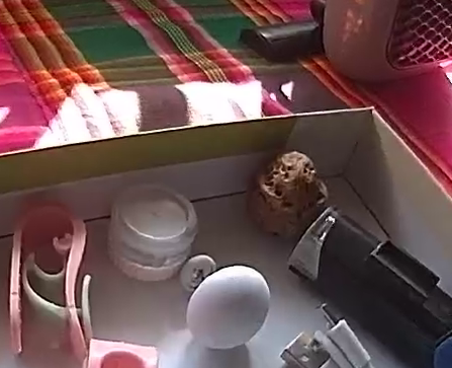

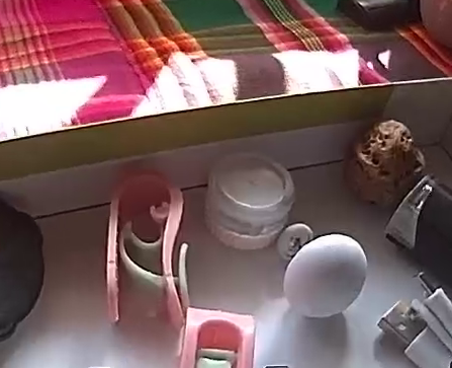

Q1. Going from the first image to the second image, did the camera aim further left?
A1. Yes.

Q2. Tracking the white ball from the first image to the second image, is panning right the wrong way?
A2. No.

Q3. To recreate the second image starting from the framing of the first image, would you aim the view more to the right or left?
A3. Left.

